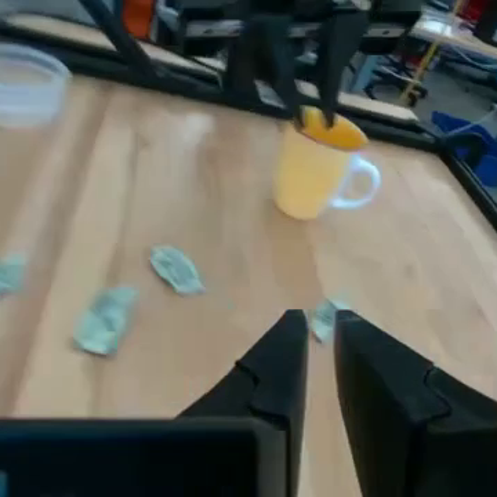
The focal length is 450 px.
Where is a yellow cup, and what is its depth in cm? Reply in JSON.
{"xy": [319, 163], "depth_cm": 44.9}
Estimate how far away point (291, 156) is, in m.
0.460
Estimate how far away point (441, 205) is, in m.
0.638
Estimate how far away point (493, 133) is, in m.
3.296
